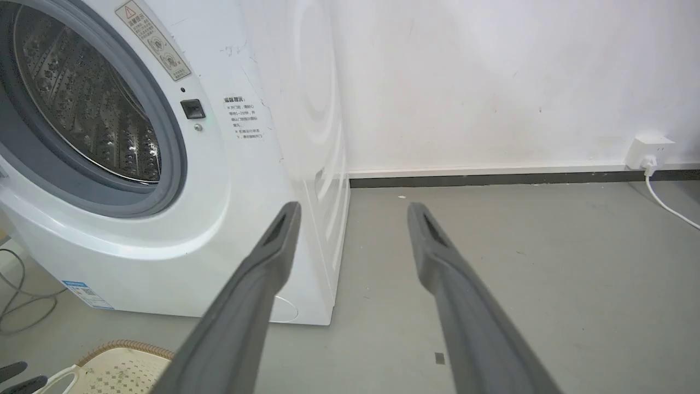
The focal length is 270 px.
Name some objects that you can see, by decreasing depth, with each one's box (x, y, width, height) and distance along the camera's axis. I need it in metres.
white washing machine: [0, 0, 349, 325]; 0.673 m
beige plastic basket: [37, 340, 136, 54]; 0.449 m

